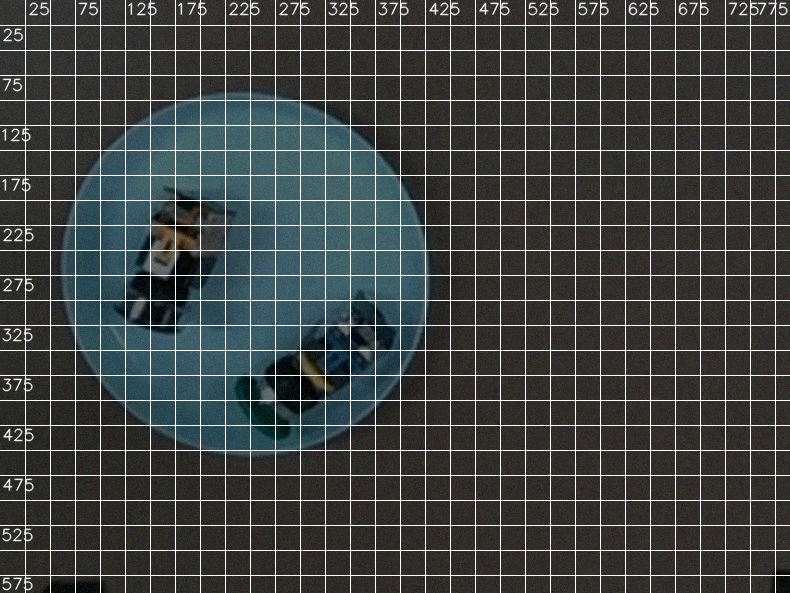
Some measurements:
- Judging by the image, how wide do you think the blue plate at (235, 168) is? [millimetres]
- 187 millimeters
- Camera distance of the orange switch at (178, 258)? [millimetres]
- 539 millimeters
